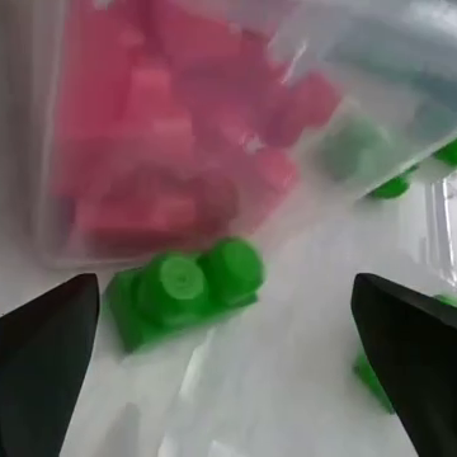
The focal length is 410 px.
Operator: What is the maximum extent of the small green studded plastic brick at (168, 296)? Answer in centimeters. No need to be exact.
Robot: 7 cm.
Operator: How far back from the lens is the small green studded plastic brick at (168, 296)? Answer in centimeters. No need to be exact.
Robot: Roughly 15 cm from the viewpoint.
